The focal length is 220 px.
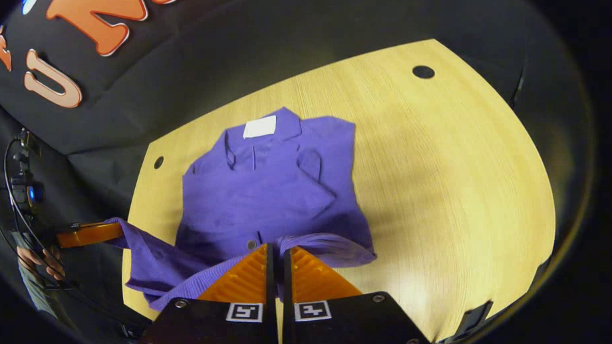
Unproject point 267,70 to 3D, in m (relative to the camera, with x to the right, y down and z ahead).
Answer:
(-0.090, -0.294, 0.484)

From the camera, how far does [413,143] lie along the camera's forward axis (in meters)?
0.350

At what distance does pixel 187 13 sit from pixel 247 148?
36.7cm

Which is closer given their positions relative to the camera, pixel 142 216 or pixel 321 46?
pixel 321 46

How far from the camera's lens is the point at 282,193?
38.3 centimetres

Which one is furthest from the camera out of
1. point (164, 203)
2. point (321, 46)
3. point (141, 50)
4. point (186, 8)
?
point (164, 203)

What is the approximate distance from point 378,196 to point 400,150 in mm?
102

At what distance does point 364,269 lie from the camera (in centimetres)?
27.9

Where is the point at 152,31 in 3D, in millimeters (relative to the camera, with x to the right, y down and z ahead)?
(-294, -321, 253)

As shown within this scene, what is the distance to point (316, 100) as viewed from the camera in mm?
487

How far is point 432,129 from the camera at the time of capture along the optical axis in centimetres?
34.7

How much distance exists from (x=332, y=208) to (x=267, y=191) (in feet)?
0.422

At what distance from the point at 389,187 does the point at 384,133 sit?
0.398 ft

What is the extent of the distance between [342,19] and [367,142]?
0.314 m

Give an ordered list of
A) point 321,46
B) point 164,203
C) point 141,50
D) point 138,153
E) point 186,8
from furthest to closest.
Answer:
1. point 138,153
2. point 164,203
3. point 321,46
4. point 141,50
5. point 186,8

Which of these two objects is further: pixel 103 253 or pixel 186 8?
pixel 103 253

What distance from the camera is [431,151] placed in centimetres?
32.9

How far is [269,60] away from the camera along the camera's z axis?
0.449 m

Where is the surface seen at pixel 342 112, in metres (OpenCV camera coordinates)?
(0.082, -0.144, 0.443)

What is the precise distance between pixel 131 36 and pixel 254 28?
0.896 ft

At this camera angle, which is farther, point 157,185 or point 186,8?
point 157,185

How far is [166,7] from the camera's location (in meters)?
0.211

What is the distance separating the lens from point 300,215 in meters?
0.348
